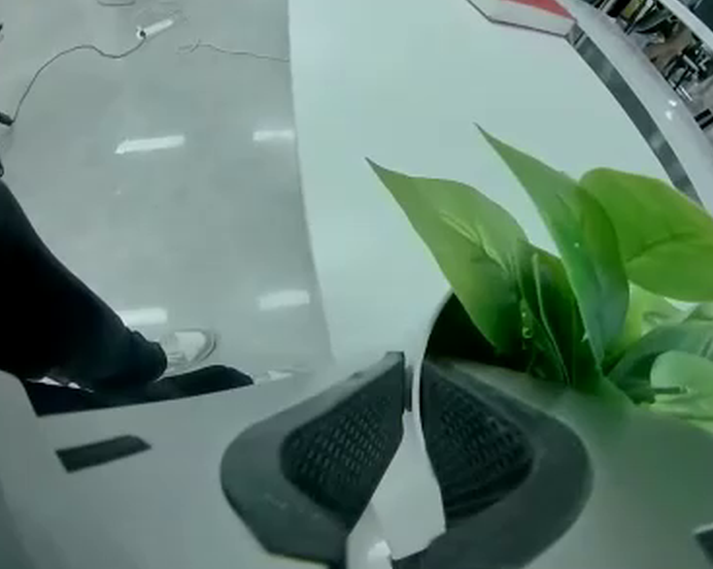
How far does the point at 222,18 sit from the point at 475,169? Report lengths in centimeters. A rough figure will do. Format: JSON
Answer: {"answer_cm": 202}
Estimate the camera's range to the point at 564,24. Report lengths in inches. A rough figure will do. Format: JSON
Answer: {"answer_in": 14}
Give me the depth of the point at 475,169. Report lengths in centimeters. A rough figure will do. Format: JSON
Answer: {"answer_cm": 25}
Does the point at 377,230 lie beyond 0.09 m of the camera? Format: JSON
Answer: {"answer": true}
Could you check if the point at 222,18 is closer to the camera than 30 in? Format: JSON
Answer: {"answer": false}
